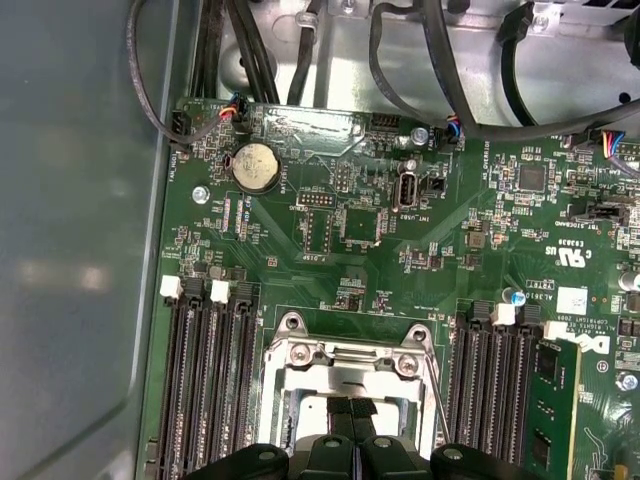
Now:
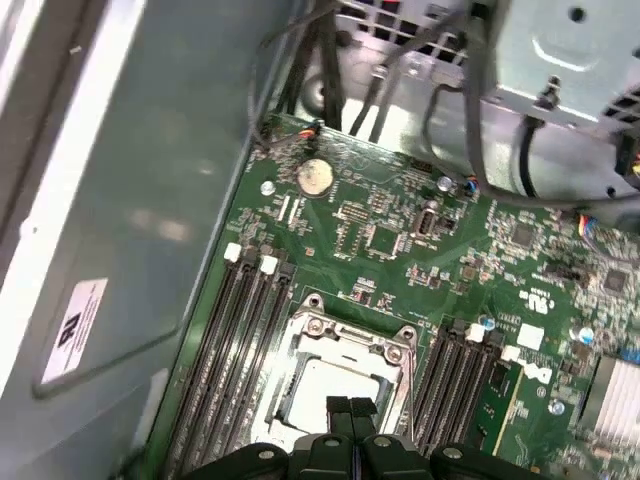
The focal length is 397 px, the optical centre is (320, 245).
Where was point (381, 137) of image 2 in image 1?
[329, 100]
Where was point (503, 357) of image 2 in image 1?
[547, 337]
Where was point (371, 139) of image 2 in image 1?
[316, 104]
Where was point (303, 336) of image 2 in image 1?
[288, 370]
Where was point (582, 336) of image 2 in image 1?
[636, 284]
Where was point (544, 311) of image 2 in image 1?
[581, 264]
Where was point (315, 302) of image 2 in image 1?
[294, 323]
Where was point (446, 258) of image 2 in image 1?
[444, 228]
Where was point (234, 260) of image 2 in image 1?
[176, 296]
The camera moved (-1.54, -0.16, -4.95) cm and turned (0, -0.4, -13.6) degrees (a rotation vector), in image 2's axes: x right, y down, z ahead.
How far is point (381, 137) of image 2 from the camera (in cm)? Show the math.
Match in image 1: (329, 100)
Lens distortion: small
Corrected for the turn = (329, 100) rotated by (0, 0.4, 13.6) degrees = (366, 106)
Parallax in y = 106 − 137 = -31 px
Pixels from centre = 106 − 245 = -139 px
Depth = (focal length × move down − pixels from centre × move ahead) ÷ parallax = (397 × (-0.16) − (-139) × (-4.95)) ÷ (-31) = (-63.52 − 688.05) ÷ (-31) = -751.57 ÷ (-31) = 24.2 cm
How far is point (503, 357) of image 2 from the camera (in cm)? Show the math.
Match in image 1: (547, 337)
Lens distortion: small
Corrected for the turn = (547, 337) rotated by (0, 0.4, 13.6) degrees = (523, 389)
Parallax in y = 389 − 357 = 32 px
Pixels from centre = 389 − 245 = 144 px
Depth = (focal length × move down − pixels from centre × move ahead) ÷ parallax = (397 × (-0.16) − 144 × (-4.95)) ÷ 32 = (-63.52 − (-712.8)) ÷ 32 = 649.28 ÷ 32 = 20.3 cm
